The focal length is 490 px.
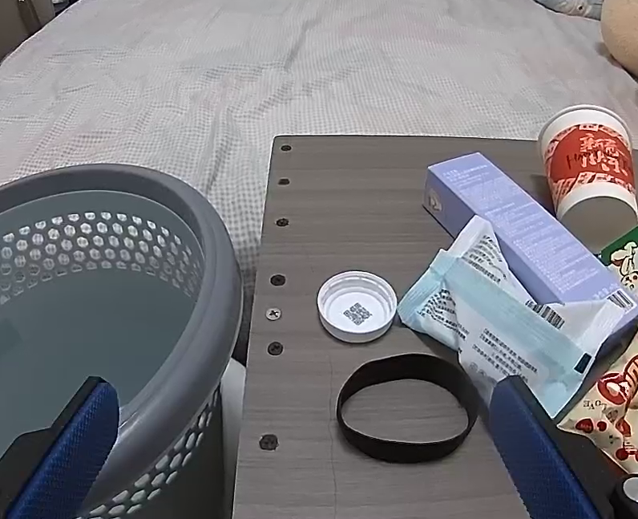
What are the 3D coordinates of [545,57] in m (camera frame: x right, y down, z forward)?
(0.407, -0.360, 0.764)

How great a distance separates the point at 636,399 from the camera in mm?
192

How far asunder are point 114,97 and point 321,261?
0.528 m

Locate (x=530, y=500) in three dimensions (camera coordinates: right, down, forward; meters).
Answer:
(0.044, 0.050, 0.087)

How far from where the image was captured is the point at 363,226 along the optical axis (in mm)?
304

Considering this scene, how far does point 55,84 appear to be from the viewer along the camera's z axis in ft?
2.320

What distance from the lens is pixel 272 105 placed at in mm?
607

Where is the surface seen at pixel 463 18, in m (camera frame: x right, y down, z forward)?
(0.297, -0.490, 0.889)

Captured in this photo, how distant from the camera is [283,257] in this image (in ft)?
0.940

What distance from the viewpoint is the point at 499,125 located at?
0.585 m

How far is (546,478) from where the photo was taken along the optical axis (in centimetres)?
8.1

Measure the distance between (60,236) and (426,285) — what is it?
0.905 feet

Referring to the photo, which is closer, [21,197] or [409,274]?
[409,274]

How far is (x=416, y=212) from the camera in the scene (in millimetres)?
313

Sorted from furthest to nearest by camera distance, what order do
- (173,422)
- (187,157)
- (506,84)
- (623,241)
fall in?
1. (506,84)
2. (187,157)
3. (623,241)
4. (173,422)

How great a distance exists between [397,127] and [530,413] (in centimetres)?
51.6

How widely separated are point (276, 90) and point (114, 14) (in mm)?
622

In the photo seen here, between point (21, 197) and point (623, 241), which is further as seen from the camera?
point (21, 197)

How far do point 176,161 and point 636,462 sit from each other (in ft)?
1.642

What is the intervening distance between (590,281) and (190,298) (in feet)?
0.846

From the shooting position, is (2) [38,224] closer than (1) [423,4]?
Yes

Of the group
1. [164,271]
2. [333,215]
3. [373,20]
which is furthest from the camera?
[373,20]

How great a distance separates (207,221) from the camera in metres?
0.266
